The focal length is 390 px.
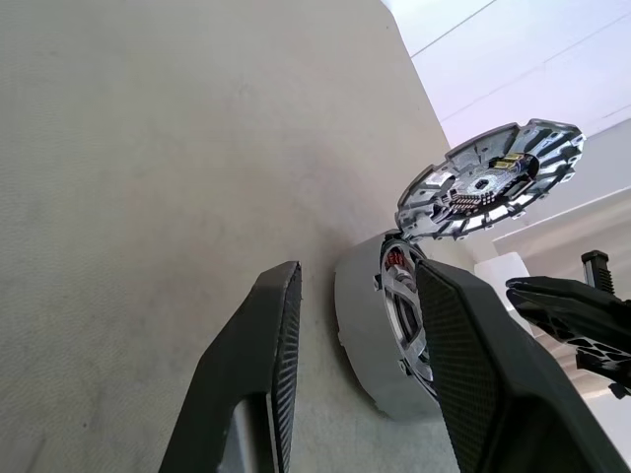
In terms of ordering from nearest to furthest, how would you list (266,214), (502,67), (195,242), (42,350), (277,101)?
(42,350) → (195,242) → (266,214) → (277,101) → (502,67)

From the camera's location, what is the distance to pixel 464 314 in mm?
71

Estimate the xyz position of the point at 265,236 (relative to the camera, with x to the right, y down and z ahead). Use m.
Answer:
(-0.019, 0.000, 0.151)

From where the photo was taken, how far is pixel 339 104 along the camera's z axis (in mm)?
274

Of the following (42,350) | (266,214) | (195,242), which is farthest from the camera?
(266,214)

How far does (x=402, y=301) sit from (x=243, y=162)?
0.089m

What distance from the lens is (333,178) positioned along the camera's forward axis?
0.219 m

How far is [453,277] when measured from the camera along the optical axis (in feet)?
0.273

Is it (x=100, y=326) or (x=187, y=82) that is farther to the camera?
(x=187, y=82)

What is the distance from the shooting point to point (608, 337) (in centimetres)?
22.7

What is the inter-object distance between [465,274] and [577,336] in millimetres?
208

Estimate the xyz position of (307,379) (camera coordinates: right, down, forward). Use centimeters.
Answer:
(-0.3, 5.0, 13.7)

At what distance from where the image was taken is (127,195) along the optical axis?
4.39 inches

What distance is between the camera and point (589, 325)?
231mm

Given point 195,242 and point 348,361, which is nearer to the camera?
point 195,242

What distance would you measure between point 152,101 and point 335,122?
142 mm

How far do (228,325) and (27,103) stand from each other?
79mm

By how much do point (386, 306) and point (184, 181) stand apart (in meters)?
0.088

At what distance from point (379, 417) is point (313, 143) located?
0.461 feet

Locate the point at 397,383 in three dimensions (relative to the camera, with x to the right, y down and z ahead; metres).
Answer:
(0.032, 0.057, 0.149)

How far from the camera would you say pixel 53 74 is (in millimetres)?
108

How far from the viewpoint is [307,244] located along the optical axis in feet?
0.562
